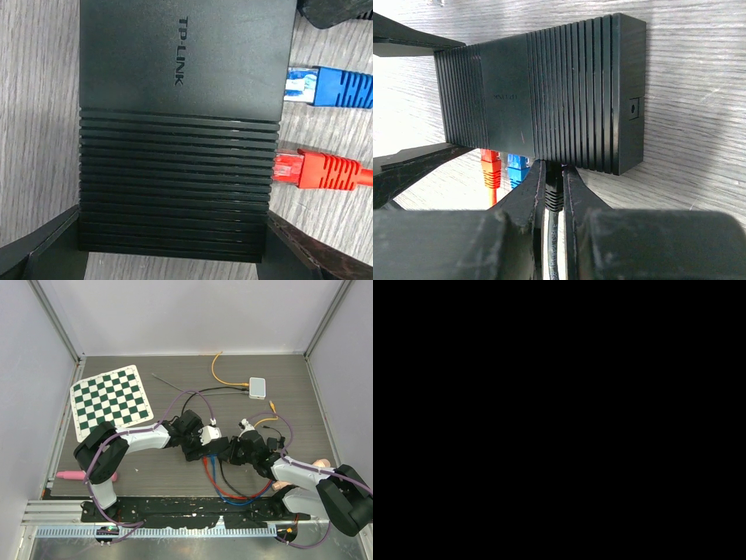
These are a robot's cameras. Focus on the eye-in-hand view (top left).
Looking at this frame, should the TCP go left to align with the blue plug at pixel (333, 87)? No
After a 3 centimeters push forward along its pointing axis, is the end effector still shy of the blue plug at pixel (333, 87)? No
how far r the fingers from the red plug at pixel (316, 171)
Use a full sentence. The red plug at pixel (316, 171) is located 2.3 inches from the end effector's fingertips.
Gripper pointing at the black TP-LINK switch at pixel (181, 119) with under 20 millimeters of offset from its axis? No
